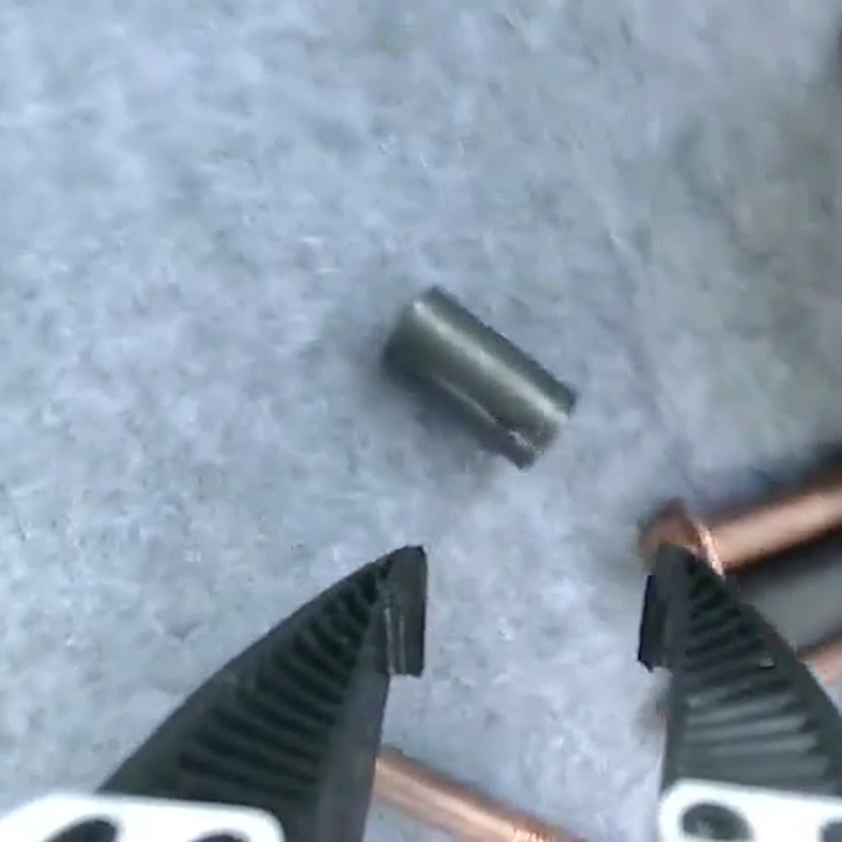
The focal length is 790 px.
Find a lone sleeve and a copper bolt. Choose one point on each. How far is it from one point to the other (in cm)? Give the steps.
Lone sleeve: at (476, 379), depth ≈ 13.8 cm
Copper bolt: at (449, 799), depth ≈ 16.1 cm
Offset across the image ≈ 8.4 cm
Depth offset = 16.1 - 13.8 = 2.3 cm
Straight-line distance = √(offset across the image² + depth offset²) = √(8.4² + 2.3²) = 8.7 cm
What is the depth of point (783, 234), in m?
0.16
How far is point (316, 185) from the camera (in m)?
0.15
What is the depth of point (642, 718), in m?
0.17
